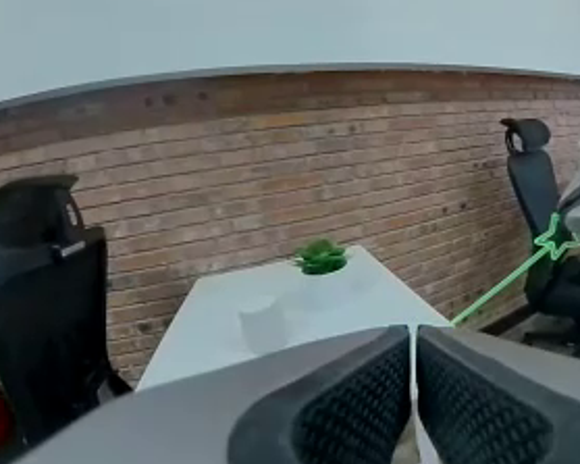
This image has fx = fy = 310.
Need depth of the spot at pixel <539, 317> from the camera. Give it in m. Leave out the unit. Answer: 1.47
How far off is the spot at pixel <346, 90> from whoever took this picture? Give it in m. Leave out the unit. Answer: 1.16
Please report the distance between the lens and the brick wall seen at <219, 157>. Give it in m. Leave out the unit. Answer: 1.16
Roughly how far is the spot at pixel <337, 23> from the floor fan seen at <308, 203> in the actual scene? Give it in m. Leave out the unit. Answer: Floor fan not found
